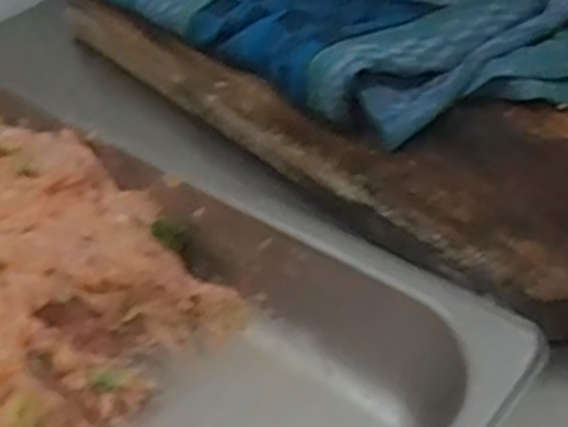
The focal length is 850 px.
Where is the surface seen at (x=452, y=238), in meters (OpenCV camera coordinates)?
(0.083, 0.012, 0.415)

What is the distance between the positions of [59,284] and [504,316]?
19.5 centimetres

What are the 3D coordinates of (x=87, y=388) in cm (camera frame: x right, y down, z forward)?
(-8.8, 7.8, 38.4)

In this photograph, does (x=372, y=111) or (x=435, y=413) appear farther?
(x=372, y=111)

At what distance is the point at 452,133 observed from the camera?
0.47 m

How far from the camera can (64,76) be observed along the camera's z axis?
0.64m

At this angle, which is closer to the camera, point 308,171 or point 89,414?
point 89,414

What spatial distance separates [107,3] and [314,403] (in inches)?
14.11

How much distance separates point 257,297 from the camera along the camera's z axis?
419 millimetres

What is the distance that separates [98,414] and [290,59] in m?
0.22

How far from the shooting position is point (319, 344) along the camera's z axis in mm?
394

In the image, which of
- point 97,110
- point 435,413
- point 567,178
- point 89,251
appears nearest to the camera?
point 435,413

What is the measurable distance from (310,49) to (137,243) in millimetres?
151

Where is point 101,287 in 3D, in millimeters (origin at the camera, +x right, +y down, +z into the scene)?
(-83, 33, 390)

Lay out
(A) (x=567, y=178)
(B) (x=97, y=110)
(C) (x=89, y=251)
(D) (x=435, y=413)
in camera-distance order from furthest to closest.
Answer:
(B) (x=97, y=110) > (A) (x=567, y=178) > (C) (x=89, y=251) > (D) (x=435, y=413)

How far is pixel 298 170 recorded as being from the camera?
0.49m

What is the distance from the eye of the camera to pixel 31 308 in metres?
0.38

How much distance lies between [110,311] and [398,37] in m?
0.22

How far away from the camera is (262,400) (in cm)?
38.6

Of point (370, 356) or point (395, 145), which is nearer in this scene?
point (370, 356)

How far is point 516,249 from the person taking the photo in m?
0.40

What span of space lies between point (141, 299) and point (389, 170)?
0.15m

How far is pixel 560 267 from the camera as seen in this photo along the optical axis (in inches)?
15.42
